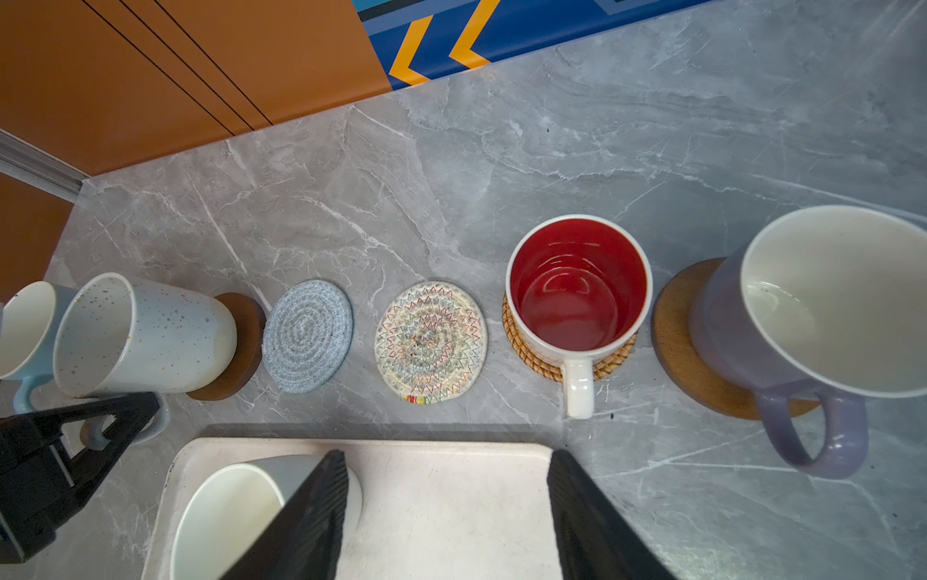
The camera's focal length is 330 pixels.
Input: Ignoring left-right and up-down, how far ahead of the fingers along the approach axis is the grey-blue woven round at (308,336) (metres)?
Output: Roughly 0.211 metres.
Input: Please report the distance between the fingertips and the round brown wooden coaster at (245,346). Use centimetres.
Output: Roughly 32.9 centimetres.
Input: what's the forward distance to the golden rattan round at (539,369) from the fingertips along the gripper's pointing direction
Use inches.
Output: Roughly 5.7 inches.
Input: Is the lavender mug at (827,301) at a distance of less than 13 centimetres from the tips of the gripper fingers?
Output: No.
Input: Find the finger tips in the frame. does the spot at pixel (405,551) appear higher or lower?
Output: Lower.
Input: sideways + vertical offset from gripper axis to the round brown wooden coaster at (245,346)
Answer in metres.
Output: Left: 0.214 metres / down: 0.124 metres.
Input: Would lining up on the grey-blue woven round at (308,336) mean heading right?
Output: No.
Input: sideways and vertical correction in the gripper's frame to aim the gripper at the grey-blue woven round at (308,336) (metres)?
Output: Left: 0.143 metres / down: 0.108 metres.
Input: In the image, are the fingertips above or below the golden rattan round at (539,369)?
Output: Below.
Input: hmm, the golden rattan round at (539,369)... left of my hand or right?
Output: Right.
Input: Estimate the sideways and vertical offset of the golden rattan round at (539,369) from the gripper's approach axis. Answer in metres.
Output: Right: 0.073 metres / down: 0.092 metres.
